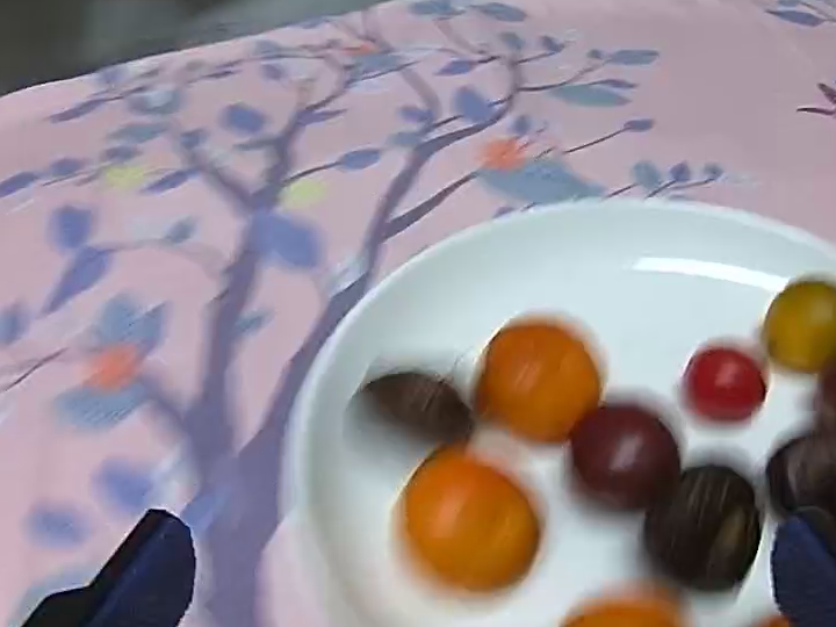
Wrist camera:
Operator: Not the length, the width: how wide is the round brown fruit near <622, 455>? No need to be exact. Use a full sentence.
Robot: The width of the round brown fruit near <622, 455> is 3 cm.
Operator: The round brown fruit near <622, 455> — depth? No need to be exact. Use a full sentence.
Robot: The depth of the round brown fruit near <622, 455> is 20 cm.
Operator: For the log: distance between the white plate near <655, 276> and the round brown fruit near <622, 455>? No need to be exact. Use a full sentence.
Robot: Measured in 3D, the distance from the white plate near <655, 276> to the round brown fruit near <622, 455> is 12 cm.
